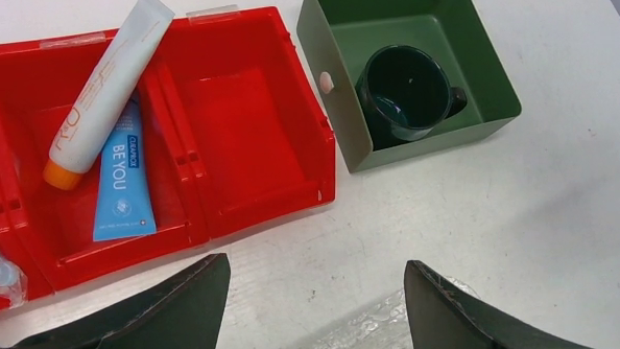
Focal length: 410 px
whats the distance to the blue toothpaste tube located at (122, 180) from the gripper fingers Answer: roughly 24.5 cm
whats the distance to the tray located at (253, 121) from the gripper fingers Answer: roughly 29.9 cm
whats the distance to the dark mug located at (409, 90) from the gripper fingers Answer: roughly 32.5 cm
